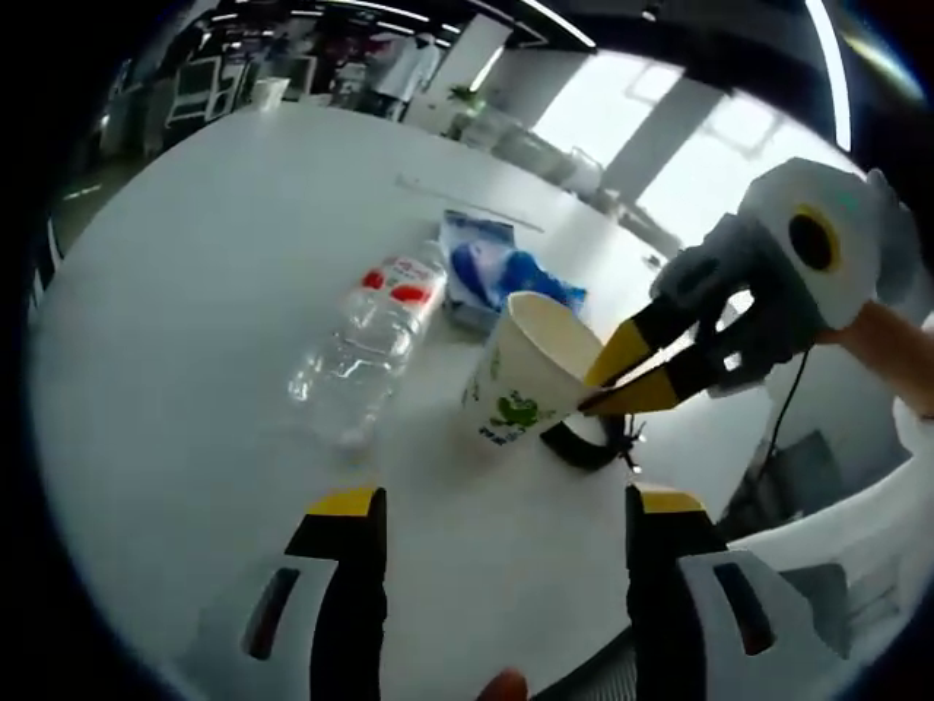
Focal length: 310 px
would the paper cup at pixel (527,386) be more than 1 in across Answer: yes
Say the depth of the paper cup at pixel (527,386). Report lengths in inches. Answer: 6 in
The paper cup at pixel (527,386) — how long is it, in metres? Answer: 0.09 m
